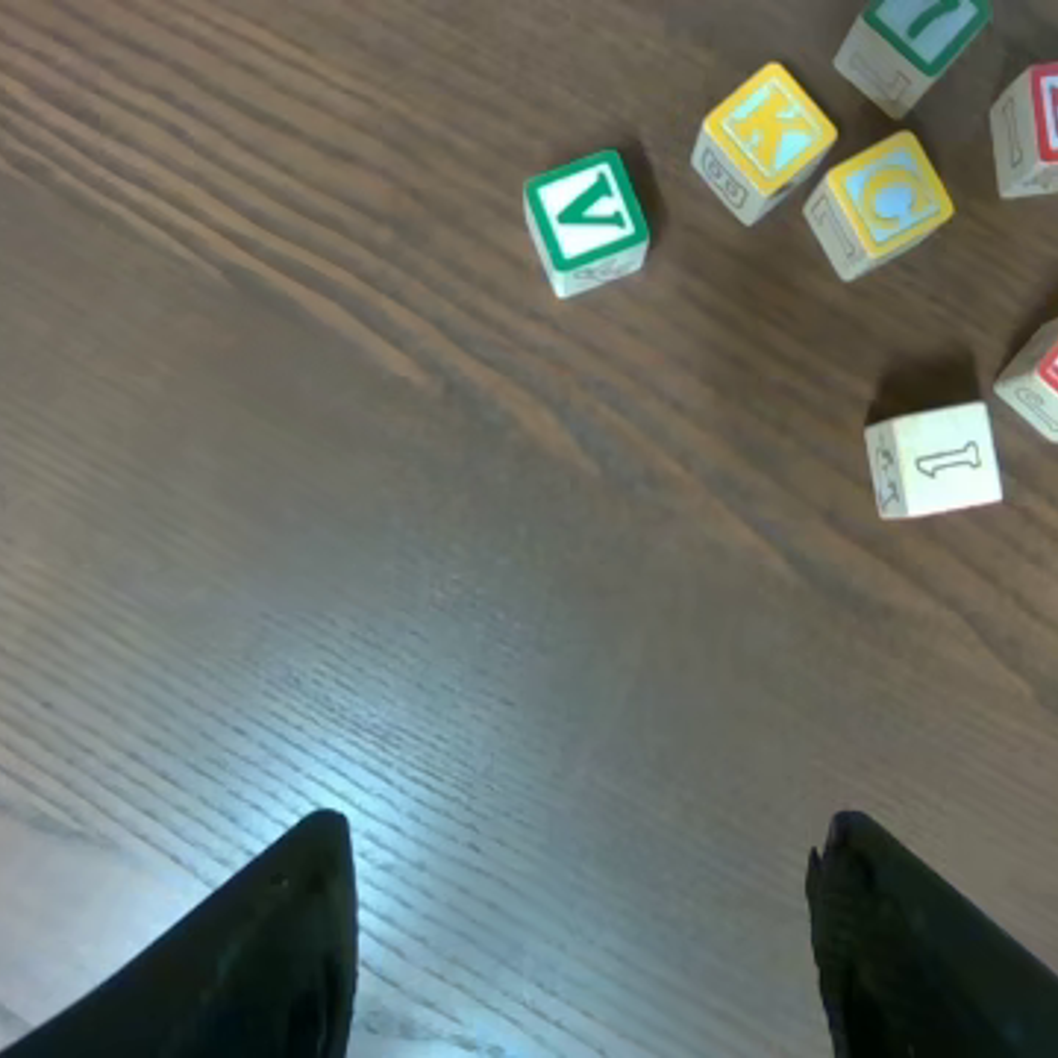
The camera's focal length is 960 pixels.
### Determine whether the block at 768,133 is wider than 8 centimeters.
no

